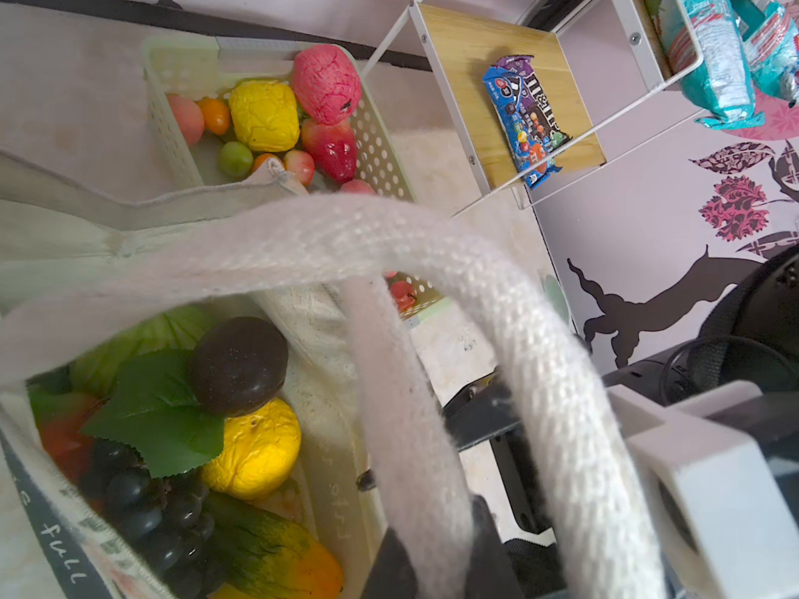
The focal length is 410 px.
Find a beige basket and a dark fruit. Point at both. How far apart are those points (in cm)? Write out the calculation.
Beige basket: at (194, 67), depth ≈ 36.0 cm
Dark fruit: at (238, 361), depth ≈ 25.5 cm
Difference across the image ≈ 24.6 cm
Depth difference = 36.0 − 25.5 = 10.5 cm
Distance = √(difference across the image² + depth difference²) = √(24.6² + 10.5²) = 26.7 cm
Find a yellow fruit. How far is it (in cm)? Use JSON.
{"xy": [254, 462], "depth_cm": 28.8}
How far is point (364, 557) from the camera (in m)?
0.295
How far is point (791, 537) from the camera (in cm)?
8.2
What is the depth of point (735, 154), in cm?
57.4
